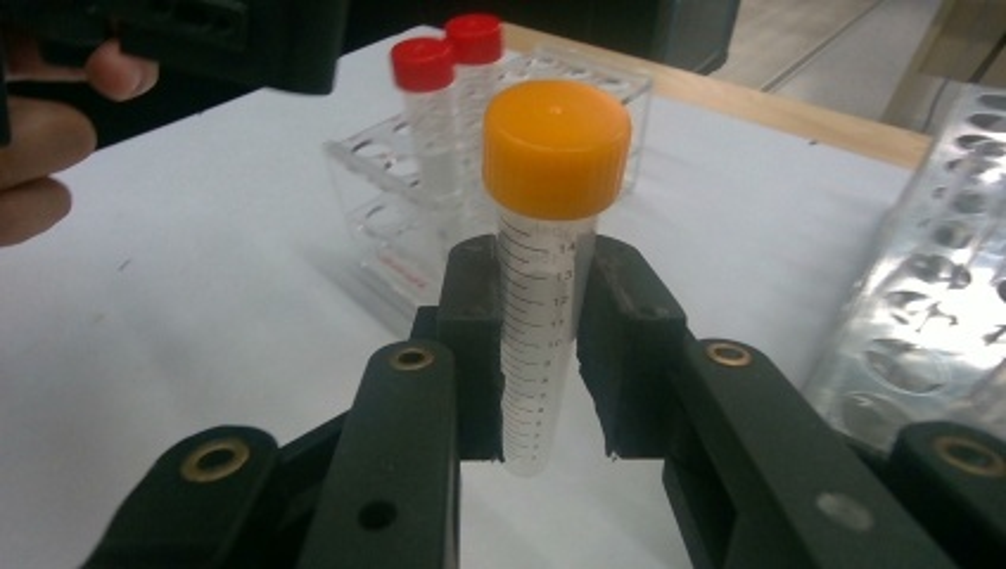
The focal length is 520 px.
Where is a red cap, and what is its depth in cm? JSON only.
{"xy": [473, 29], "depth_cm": 17.8}
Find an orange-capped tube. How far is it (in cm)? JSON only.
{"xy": [556, 122], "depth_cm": 6.4}
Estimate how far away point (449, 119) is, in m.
0.184
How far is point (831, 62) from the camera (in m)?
2.110
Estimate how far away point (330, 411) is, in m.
0.220
